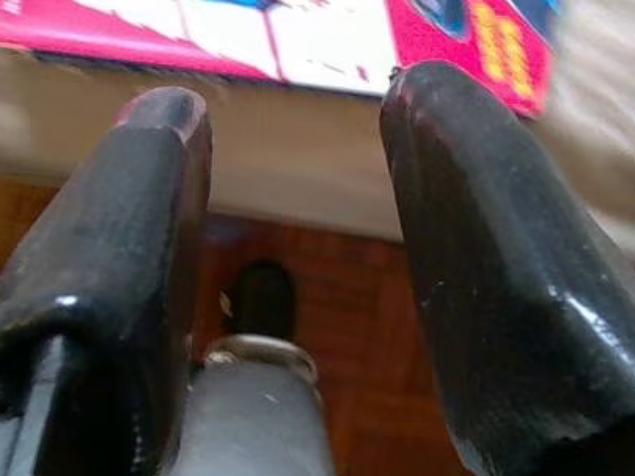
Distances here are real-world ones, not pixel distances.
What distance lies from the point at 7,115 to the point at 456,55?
18.1 centimetres

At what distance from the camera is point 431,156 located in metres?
0.078

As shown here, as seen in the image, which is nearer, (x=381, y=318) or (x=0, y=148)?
(x=0, y=148)

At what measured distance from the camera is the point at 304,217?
0.264 meters

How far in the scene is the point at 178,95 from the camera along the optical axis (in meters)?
0.087

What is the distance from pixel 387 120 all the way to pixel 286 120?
0.147m

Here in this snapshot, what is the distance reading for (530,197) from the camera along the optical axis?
64 mm

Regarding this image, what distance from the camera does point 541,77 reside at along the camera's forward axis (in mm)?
230

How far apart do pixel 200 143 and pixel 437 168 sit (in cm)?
3.2

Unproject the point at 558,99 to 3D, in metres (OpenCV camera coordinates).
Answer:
(0.089, -0.052, 0.234)

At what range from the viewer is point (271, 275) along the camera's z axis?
0.688 metres

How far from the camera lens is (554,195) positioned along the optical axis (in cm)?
6.5

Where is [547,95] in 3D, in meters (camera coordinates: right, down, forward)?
(0.085, -0.053, 0.233)

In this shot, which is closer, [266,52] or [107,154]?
[107,154]

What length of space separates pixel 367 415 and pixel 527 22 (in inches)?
23.54

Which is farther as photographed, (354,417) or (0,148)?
(354,417)

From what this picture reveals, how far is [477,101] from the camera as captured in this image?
77mm

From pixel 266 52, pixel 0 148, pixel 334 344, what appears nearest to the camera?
pixel 266 52

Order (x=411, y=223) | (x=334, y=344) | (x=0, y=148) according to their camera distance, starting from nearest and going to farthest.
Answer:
(x=411, y=223)
(x=0, y=148)
(x=334, y=344)

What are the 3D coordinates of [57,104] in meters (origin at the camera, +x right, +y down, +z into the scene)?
(-0.105, -0.054, 0.242)

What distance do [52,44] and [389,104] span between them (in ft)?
0.554

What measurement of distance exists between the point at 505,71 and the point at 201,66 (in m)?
0.111

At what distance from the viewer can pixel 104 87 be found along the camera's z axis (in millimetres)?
236
